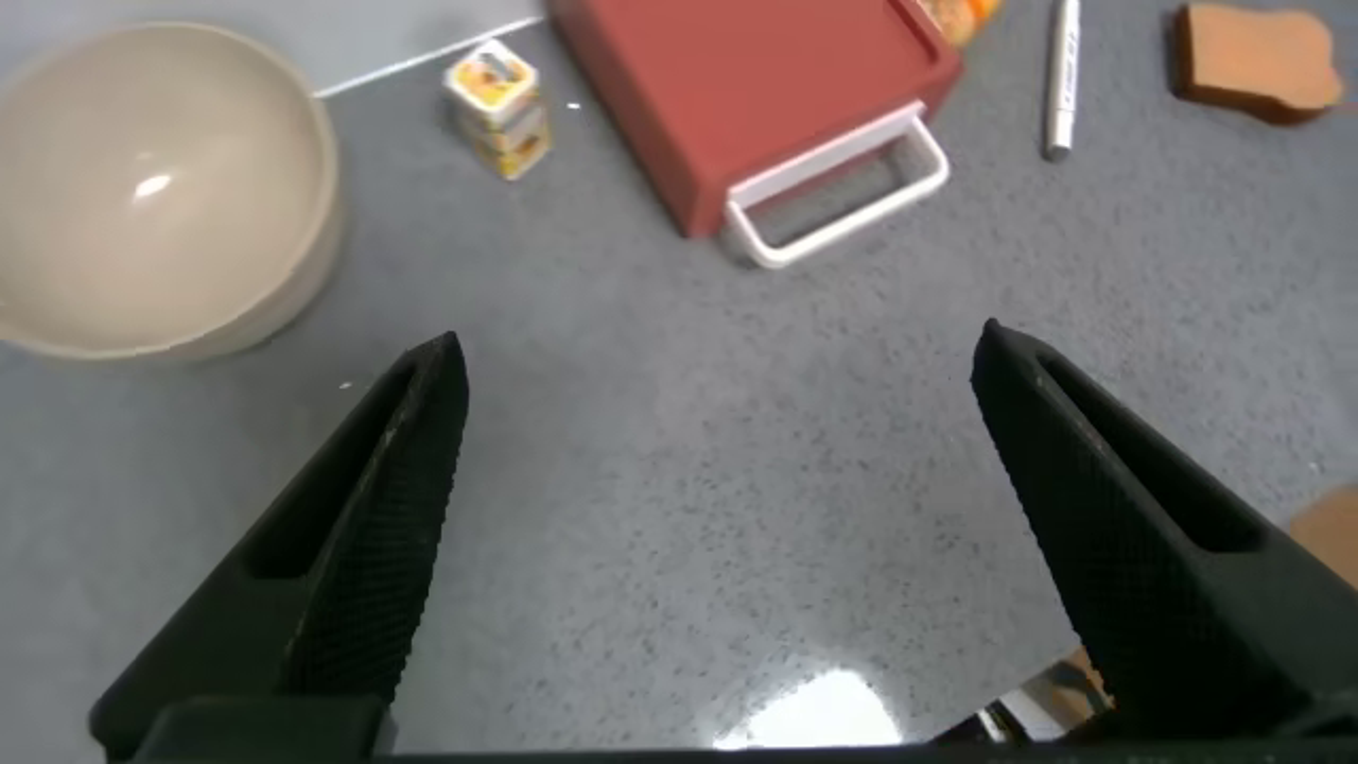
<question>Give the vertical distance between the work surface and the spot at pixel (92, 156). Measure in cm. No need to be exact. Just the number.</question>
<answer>6</answer>
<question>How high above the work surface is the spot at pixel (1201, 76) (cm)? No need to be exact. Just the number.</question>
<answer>2</answer>
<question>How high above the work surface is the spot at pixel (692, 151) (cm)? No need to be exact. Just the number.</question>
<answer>8</answer>
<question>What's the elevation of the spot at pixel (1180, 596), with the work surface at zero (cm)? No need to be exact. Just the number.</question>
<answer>35</answer>
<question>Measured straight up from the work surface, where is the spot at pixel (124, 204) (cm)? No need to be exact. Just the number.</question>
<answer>4</answer>
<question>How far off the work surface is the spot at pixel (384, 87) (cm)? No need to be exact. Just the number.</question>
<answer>0</answer>
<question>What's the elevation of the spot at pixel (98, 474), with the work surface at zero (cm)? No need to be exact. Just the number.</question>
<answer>0</answer>
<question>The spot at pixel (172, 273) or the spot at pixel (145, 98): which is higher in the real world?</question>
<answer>spot at pixel (145, 98)</answer>
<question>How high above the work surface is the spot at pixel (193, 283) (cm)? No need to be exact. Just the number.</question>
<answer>2</answer>
